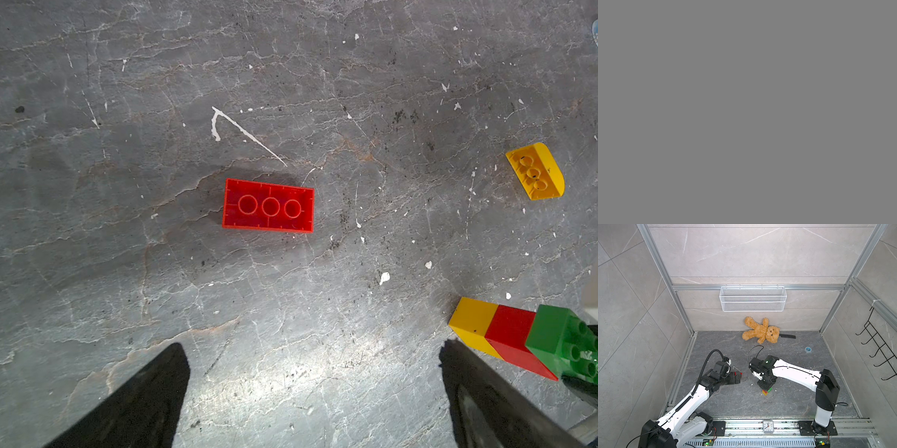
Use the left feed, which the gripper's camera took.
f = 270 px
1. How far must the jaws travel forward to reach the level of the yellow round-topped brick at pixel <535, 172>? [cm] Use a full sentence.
The along-axis distance from the fingertips to the yellow round-topped brick at pixel <535, 172> works out to 22.9cm.
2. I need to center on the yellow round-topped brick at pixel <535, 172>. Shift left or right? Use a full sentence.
With respect to the fingers, the yellow round-topped brick at pixel <535, 172> is located on the right.
